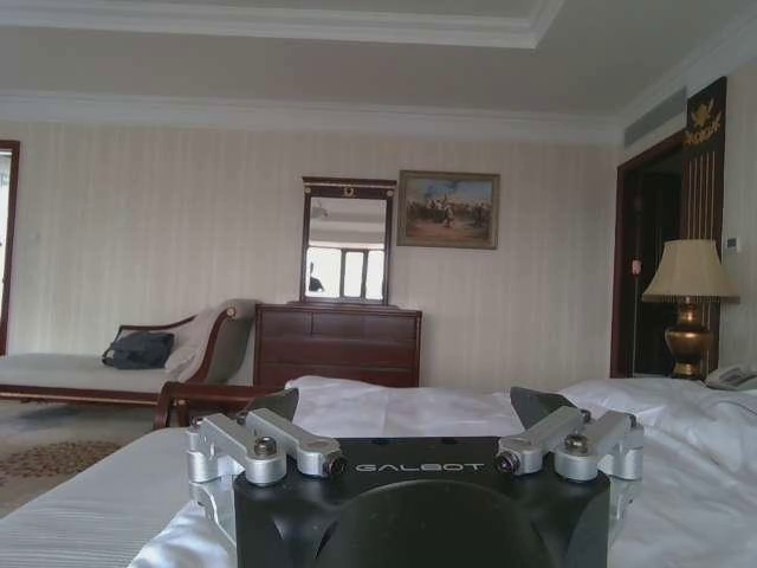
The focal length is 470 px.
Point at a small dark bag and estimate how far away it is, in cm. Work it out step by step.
Position in the image: (138, 350)
Endpoints: (137, 331), (137, 368)
Size in pixels = 368 - 331 = 37 px
Real size: about 25.9 cm
Distance from the camera = focal length * real size / size in pixels = 470 * 25.9 / 37 = 329.0 cm
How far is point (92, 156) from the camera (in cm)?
373.1
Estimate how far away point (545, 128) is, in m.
3.751
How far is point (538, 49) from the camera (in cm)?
280.0
